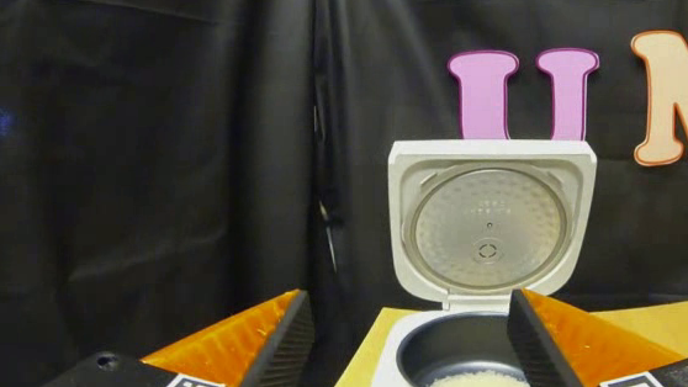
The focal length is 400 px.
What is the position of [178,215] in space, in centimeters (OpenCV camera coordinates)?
(-25.8, 4.7, 57.9)

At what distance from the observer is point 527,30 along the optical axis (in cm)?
68.7

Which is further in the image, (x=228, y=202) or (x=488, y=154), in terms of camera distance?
(x=228, y=202)

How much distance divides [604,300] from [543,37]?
679 mm

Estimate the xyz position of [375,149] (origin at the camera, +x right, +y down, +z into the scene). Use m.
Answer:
(0.069, -0.110, 0.869)

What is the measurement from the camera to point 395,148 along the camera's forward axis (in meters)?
0.452

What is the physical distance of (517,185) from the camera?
1.385 ft

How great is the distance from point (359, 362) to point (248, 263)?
30.6cm

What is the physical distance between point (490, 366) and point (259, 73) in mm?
702

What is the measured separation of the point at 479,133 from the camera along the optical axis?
792mm

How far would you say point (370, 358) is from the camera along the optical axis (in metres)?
0.653

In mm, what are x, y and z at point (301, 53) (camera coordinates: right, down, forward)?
(-97, -327, 776)

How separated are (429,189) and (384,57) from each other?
0.515m

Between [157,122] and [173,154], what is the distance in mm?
61

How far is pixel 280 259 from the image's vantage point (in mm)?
815

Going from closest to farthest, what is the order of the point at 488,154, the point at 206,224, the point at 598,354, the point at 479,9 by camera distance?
the point at 598,354, the point at 488,154, the point at 206,224, the point at 479,9

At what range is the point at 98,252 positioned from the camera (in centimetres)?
45.8

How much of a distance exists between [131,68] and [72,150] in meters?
0.151

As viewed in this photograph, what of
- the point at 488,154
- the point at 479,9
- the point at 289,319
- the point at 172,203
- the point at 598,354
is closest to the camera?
the point at 598,354

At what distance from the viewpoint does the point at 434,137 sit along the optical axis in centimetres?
85.0

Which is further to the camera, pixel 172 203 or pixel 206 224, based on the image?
pixel 206 224

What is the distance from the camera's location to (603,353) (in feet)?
0.298
